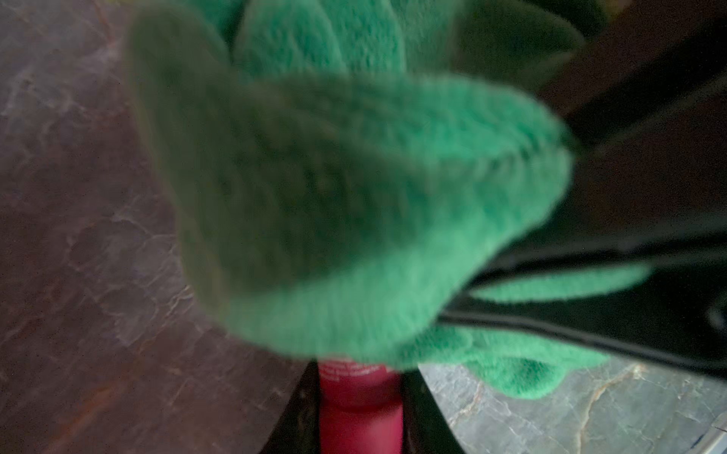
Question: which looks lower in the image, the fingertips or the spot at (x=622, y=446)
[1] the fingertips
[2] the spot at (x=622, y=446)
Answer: 2

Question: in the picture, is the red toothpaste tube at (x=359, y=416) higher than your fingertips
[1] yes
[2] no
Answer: 2

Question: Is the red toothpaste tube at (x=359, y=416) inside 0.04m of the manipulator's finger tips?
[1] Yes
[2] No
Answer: 1

